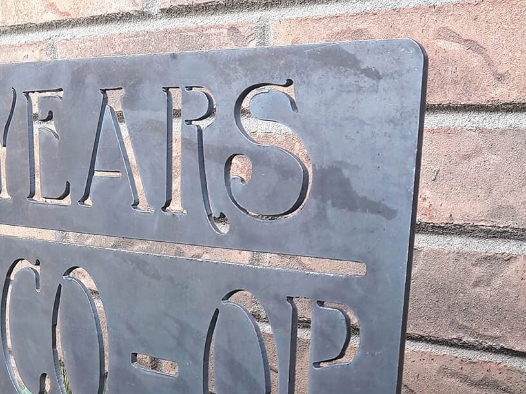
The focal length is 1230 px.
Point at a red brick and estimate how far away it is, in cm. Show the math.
Location: (161, 42)
Opposite edges: (57, 49), (253, 34)
Size in pixels = sqrt((253 - 57)**2 + (49 - 34)**2) = 197 px
True size ~ 14.7 cm
Distance = focal length * true size / size in pixels = 1230 * 14.7 / 197 = 91.8 cm
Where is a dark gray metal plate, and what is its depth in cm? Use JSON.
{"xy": [136, 305], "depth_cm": 78.3}
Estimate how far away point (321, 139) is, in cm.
69.0
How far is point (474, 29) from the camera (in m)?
0.776
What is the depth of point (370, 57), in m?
0.664
